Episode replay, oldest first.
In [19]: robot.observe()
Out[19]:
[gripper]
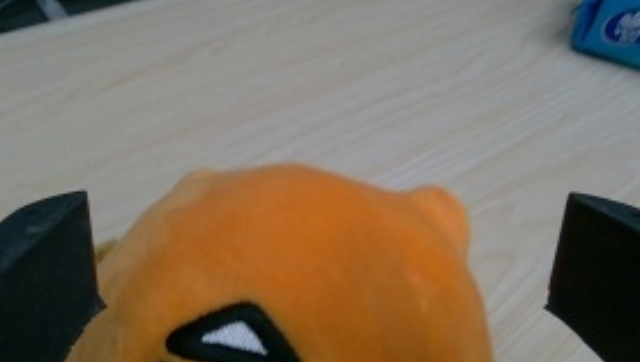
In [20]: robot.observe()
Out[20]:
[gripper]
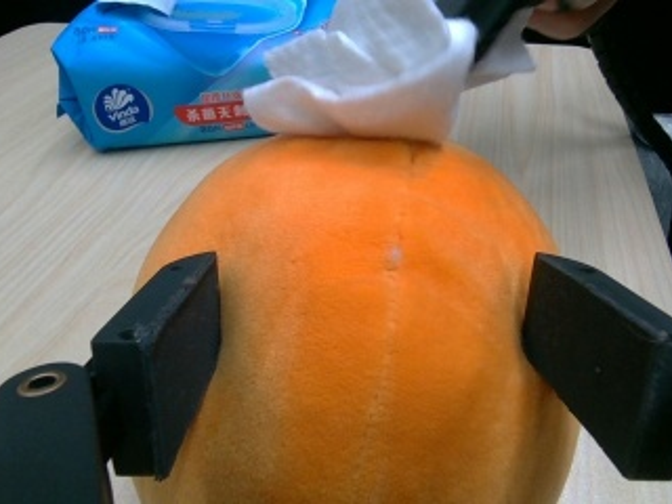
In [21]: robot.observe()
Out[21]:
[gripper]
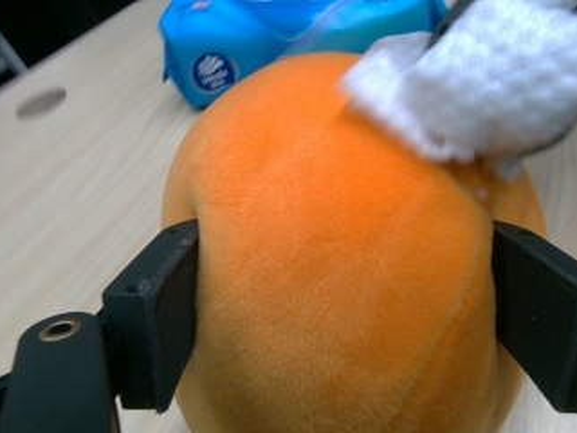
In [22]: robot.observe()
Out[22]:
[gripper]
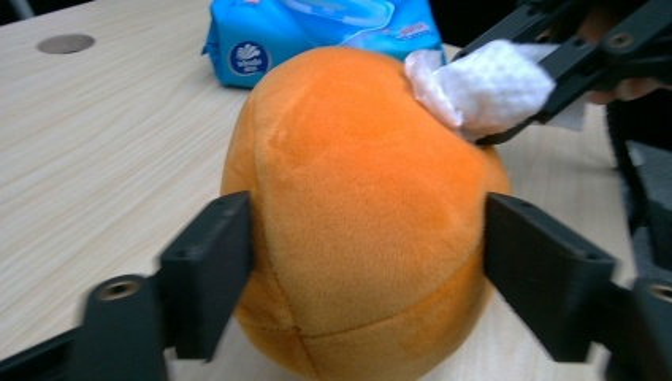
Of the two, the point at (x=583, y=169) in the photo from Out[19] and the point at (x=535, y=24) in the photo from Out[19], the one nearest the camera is the point at (x=583, y=169) in the photo from Out[19].
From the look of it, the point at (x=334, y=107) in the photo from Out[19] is thirty-four centimetres from the camera.
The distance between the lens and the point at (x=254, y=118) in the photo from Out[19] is thirty-two centimetres.
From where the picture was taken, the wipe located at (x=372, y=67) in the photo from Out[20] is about ten centimetres away.
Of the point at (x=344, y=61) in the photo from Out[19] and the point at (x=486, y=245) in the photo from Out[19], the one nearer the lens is the point at (x=486, y=245) in the photo from Out[19].
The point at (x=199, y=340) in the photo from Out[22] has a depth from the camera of seven centimetres.
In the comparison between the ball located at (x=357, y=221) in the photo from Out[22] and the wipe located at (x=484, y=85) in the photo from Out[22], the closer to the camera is the ball.
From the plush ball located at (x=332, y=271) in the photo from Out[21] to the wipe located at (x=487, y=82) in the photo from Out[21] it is four centimetres.
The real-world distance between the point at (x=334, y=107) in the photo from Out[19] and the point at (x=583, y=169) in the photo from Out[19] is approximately sixteen centimetres.
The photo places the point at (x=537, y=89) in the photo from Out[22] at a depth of ten centimetres.
